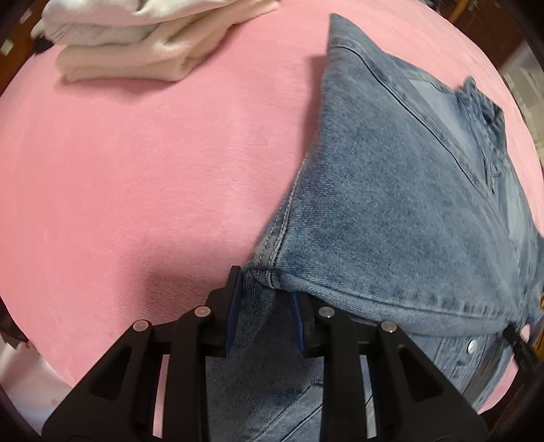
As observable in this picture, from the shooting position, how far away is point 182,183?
0.534 feet

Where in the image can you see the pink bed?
(136,170)

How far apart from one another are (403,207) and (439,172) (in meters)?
0.077

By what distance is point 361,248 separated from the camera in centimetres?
13.8

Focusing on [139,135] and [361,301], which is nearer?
[361,301]

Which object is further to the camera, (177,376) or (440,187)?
(440,187)

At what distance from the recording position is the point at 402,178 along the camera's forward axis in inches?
5.93

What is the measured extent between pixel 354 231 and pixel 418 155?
0.367ft

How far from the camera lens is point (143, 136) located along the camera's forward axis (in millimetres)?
170

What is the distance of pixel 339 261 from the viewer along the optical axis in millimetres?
131

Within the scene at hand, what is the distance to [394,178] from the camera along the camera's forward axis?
0.150 m

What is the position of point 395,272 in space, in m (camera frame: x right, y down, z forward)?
(0.098, 0.040, 0.136)

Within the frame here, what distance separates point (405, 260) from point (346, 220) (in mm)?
64

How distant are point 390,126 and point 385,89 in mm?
63

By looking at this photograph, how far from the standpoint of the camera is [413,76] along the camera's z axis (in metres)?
0.191

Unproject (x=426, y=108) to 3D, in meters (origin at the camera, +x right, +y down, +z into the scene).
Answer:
(0.193, -0.136, 0.174)

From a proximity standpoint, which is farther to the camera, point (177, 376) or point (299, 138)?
point (299, 138)

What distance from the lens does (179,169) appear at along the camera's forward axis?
165 millimetres
